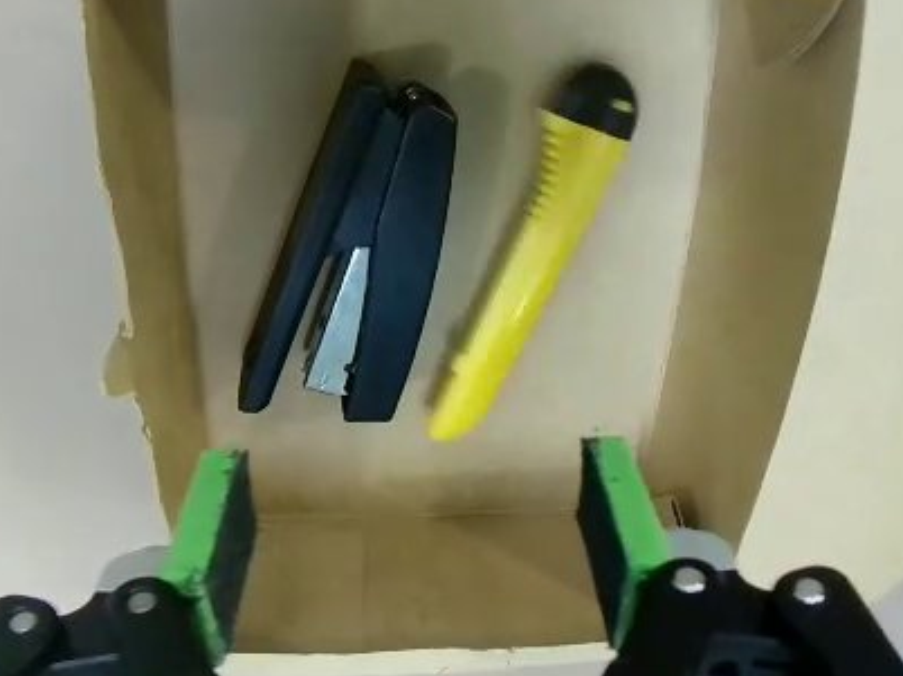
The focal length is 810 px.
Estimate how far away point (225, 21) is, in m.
0.248
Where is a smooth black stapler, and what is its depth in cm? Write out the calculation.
Position in the image: (371, 205)
Endpoints: (287, 230), (432, 278)
Size in the image = sqrt((432 - 287)^2 + (278 - 230)^2) = 153 px
Real size: about 4.8 cm
Depth = focal length * real size / size in the image = 810 * 4.8 / 153 = 25.4 cm
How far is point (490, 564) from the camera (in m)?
0.296
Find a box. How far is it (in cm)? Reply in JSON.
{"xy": [825, 284], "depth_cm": 19.6}
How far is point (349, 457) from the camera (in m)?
0.313
